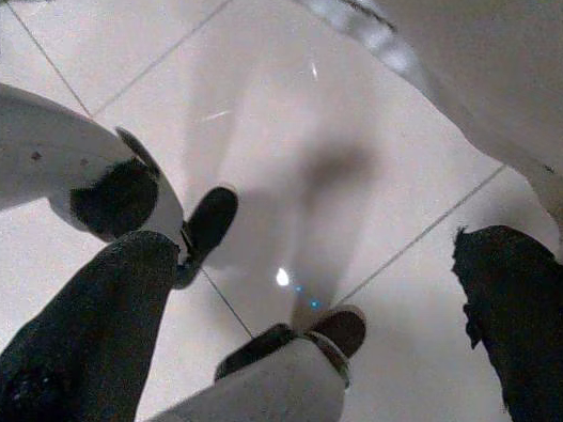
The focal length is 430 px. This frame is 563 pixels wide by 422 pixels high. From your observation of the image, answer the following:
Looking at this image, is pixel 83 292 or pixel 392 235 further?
pixel 392 235

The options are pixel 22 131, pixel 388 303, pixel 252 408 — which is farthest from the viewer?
pixel 388 303

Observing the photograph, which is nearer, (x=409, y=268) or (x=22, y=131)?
(x=22, y=131)

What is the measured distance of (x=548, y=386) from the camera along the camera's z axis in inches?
2.58

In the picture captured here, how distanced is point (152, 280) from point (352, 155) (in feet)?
2.099

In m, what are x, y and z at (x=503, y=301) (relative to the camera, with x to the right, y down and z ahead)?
(0.041, 0.017, 0.079)

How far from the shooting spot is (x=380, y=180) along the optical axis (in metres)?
0.690

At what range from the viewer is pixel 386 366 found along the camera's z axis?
64.3cm

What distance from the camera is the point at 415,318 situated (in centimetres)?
64.6

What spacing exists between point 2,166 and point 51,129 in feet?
0.160

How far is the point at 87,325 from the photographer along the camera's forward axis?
0.068 metres

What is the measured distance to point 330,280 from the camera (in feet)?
2.236

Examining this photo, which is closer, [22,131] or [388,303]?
[22,131]

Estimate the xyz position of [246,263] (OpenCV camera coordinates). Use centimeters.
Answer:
(-6.1, 8.8, 71.6)

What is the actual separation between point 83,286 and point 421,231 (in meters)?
0.641

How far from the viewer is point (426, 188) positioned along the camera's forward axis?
0.676 m

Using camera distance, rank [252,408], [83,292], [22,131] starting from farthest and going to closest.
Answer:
[22,131] > [252,408] > [83,292]

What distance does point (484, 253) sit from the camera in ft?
0.296

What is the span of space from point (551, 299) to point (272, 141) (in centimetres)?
68.0

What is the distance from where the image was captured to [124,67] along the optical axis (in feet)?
2.689

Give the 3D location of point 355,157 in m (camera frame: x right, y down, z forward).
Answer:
(0.118, -0.086, 0.703)

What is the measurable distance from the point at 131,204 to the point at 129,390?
0.341 metres

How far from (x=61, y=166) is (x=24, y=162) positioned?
0.037 m
